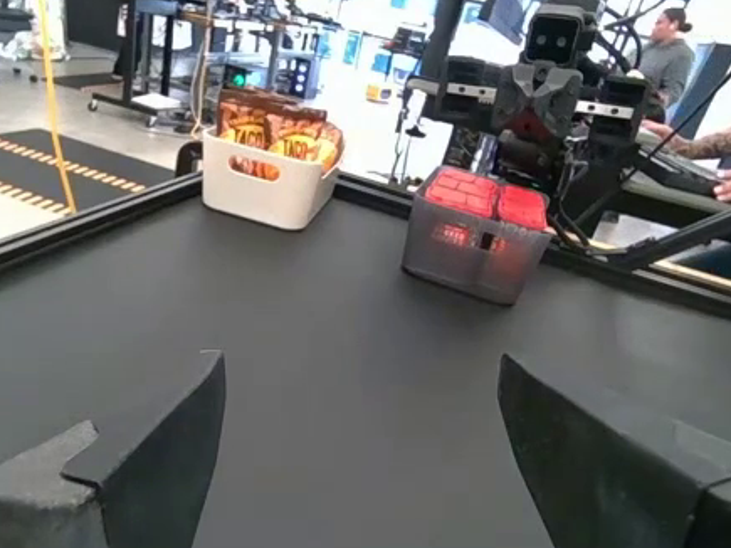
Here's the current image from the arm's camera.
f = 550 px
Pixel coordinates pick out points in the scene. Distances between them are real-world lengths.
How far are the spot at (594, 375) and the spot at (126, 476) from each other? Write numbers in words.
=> eighteen inches
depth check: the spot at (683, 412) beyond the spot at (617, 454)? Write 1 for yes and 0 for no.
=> 1
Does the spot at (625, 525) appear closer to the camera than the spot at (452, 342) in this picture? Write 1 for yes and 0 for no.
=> 1
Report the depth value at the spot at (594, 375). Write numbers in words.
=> eighteen inches
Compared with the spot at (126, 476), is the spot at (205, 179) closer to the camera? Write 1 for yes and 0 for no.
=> 0
